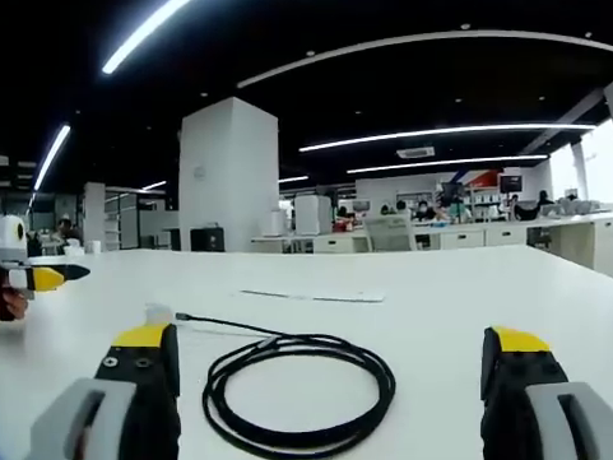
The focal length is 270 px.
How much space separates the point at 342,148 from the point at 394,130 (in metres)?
1.192

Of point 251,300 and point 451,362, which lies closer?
point 451,362

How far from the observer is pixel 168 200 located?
3729mm

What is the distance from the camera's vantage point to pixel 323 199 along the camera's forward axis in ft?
9.203

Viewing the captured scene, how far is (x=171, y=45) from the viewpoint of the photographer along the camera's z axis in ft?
6.681

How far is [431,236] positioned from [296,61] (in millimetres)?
2360

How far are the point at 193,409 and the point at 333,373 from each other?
129 millimetres

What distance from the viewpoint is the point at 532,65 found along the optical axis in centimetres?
203.4

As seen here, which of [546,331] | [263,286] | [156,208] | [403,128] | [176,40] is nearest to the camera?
[546,331]

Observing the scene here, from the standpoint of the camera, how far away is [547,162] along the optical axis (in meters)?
4.010

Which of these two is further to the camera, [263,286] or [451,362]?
[263,286]

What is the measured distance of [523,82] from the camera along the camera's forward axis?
2.447m

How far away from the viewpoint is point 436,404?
0.151m

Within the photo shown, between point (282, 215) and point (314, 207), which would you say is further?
point (282, 215)

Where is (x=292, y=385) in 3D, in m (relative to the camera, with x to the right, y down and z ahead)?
(-0.015, 0.136, 0.207)

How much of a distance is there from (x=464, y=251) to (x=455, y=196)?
507.1cm

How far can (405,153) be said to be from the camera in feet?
16.264

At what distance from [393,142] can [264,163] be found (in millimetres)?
2758

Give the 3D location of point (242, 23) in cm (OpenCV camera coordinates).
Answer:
(-65.5, -192.7, 194.0)

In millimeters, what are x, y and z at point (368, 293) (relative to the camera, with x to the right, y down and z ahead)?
(116, 121, 488)

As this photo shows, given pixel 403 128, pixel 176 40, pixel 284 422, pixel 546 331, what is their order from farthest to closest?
pixel 403 128 → pixel 176 40 → pixel 546 331 → pixel 284 422

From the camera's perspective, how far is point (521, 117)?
11.252ft

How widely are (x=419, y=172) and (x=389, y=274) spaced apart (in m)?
5.213
